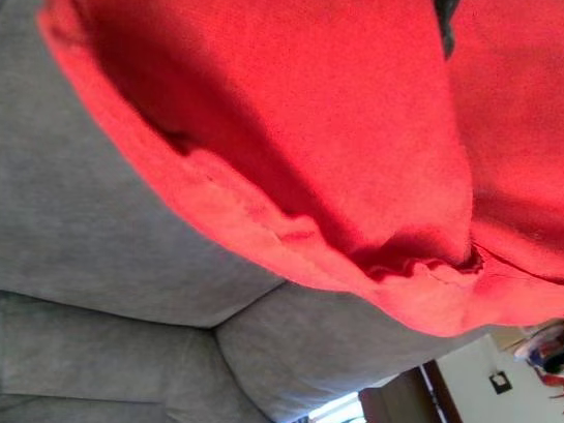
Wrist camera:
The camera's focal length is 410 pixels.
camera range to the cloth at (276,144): 66mm
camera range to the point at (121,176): 443mm
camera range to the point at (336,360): 682mm
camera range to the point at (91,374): 615mm
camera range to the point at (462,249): 75mm
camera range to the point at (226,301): 696mm
